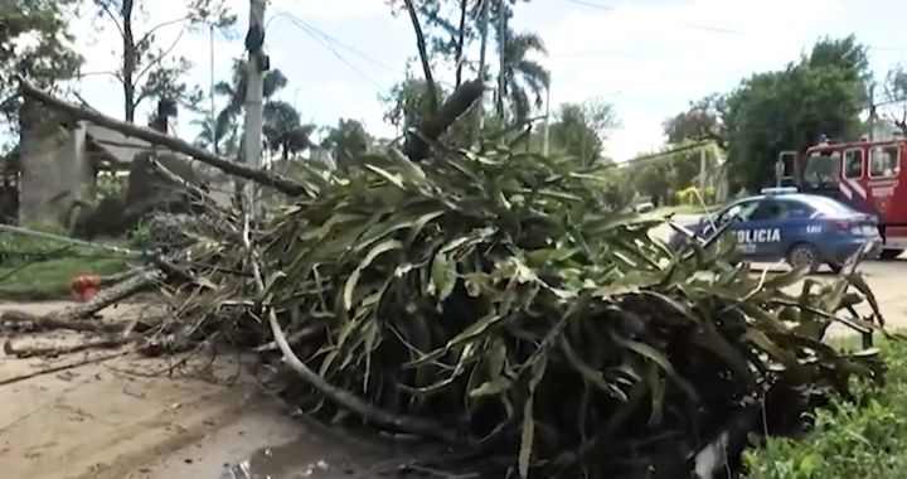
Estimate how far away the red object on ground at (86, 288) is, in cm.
937.5
